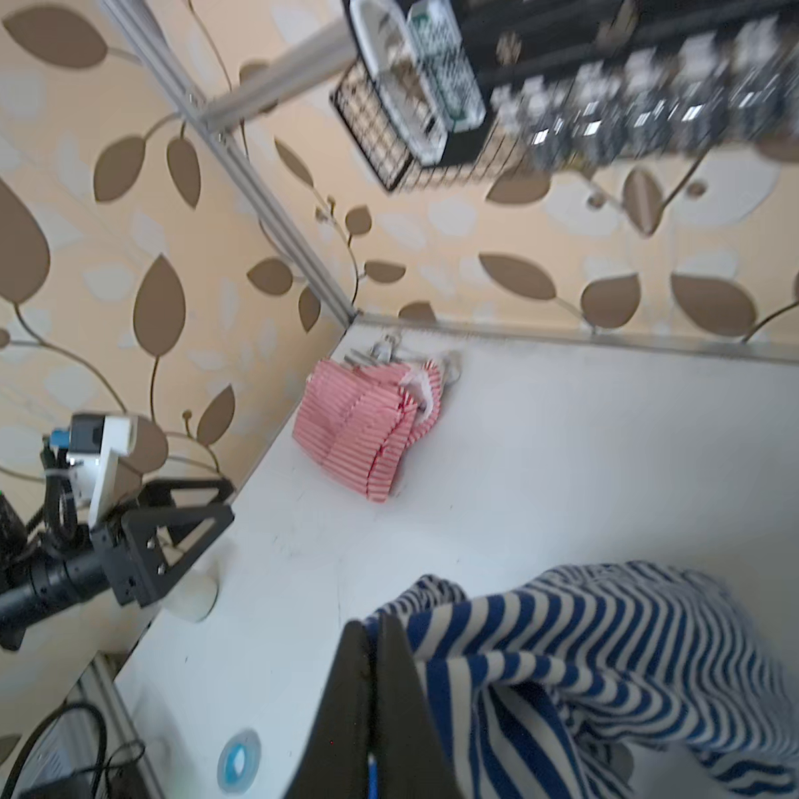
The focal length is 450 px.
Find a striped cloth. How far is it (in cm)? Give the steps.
Position in the image: (357, 425)
Opposite edges: (326, 471), (394, 363)
Apparent size = √((394 − 326)² + (471 − 363)²) = 128 px
Actual size ≈ 18.7 cm
Distance from the camera = focal length × actual size ÷ apparent size = 450 × 18.7 ÷ 128 = 65.7 cm
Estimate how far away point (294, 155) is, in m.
0.687
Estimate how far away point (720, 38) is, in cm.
20.0
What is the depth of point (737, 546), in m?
0.386
